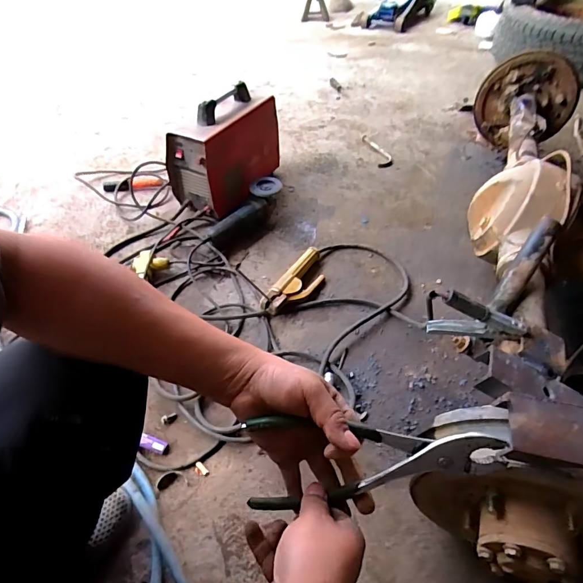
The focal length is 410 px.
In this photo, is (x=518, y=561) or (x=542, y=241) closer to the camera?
(x=518, y=561)

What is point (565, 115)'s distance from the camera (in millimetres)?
1325

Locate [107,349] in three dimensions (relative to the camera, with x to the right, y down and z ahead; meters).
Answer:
(-0.171, 0.054, 0.372)

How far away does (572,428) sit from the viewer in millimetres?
405

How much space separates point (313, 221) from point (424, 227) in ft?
1.026

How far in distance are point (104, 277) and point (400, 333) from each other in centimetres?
71.4

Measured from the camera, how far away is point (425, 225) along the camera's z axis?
1.167 m

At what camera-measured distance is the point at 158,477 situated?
2.313 feet

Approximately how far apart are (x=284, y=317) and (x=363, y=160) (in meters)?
0.740

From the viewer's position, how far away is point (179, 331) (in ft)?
1.219

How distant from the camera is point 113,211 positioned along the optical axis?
125.0cm

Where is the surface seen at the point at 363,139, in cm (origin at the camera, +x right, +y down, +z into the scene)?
(25.8, -54.1, 149.7)

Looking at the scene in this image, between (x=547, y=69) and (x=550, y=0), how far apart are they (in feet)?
2.736

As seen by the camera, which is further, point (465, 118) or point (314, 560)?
point (465, 118)

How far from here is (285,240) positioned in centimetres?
116.3

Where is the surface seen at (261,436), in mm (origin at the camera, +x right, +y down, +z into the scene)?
(-29, 142, 387)

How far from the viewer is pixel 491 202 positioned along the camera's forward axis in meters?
0.920

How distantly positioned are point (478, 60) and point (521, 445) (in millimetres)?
1977

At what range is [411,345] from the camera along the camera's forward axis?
90.7 centimetres

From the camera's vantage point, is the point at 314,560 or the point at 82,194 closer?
the point at 314,560

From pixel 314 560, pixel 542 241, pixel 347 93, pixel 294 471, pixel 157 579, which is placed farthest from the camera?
pixel 347 93

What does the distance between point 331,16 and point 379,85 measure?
2.517ft

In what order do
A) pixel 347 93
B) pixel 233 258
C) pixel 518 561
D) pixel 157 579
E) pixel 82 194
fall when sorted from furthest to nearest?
pixel 347 93
pixel 82 194
pixel 233 258
pixel 157 579
pixel 518 561
